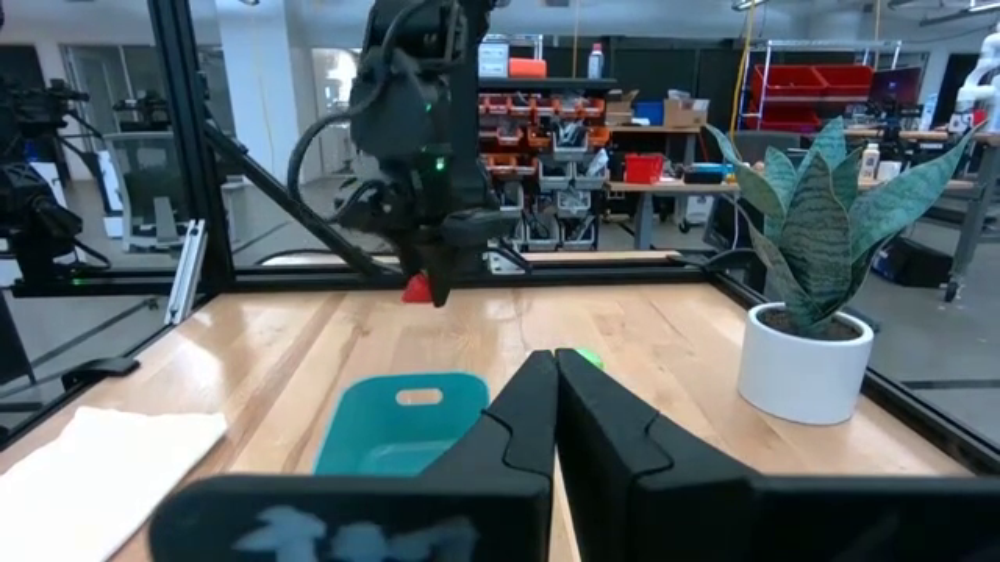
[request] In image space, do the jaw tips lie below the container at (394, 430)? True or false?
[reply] False.
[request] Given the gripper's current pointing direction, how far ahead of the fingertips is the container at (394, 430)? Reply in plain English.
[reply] The container at (394, 430) lies ahead of the gripper tips, along the gripper axis, by 22.0 cm.
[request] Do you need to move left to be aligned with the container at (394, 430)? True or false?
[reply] True
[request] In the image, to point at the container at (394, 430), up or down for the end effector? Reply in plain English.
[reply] In image space, the end effector points at the container at (394, 430) after moving down.
